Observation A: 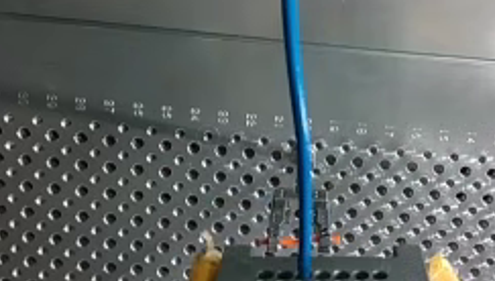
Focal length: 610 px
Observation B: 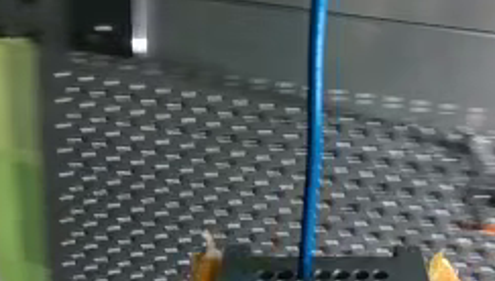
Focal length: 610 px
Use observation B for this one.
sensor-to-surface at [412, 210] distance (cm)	45.1
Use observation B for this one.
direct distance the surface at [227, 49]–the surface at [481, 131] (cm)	19.3
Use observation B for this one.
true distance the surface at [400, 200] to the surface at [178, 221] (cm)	17.9
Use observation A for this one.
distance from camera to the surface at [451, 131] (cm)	43.0
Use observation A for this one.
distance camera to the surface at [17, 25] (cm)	44.2
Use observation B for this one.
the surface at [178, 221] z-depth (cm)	50.0
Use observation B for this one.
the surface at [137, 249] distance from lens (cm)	51.5
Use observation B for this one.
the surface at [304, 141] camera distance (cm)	45.8
